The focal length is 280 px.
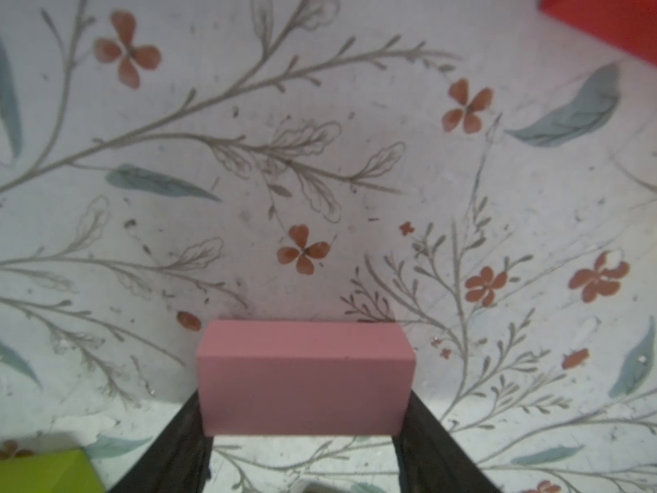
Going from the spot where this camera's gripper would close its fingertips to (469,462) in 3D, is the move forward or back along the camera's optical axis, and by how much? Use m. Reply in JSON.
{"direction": "back", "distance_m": 0.031}

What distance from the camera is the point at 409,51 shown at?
0.065m

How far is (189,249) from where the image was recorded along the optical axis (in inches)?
2.93

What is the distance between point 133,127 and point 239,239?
36 mm

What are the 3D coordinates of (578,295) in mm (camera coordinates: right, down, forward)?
(77, 14, 92)

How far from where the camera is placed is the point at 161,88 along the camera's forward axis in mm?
62

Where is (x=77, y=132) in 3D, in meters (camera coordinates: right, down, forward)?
(-0.061, -0.026, 0.062)

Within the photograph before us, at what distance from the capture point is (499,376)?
4.00 inches

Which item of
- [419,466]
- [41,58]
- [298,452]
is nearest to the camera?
[41,58]

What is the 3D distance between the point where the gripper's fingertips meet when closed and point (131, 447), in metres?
0.068

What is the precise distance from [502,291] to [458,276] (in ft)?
0.051

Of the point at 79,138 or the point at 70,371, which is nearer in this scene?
the point at 79,138

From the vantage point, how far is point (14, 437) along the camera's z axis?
0.297ft

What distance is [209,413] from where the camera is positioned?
79 millimetres

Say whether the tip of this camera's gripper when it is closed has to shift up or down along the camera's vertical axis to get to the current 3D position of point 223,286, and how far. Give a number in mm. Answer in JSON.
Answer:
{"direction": "up", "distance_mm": 39}

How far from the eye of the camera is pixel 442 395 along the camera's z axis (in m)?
0.102

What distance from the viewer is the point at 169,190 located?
0.069m

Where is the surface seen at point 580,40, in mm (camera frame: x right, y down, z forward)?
(57, -44, 68)

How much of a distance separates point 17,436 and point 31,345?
4.2 cm

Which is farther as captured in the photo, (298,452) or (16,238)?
(298,452)

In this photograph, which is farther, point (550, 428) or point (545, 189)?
point (550, 428)

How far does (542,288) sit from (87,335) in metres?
0.141

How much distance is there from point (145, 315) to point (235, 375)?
0.108 ft

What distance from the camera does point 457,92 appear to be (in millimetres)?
69

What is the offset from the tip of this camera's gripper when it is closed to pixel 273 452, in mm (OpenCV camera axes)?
(-14, 24, 10)

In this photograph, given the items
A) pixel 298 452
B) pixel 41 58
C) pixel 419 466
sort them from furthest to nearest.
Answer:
pixel 298 452 > pixel 419 466 > pixel 41 58

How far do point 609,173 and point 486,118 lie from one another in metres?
0.038
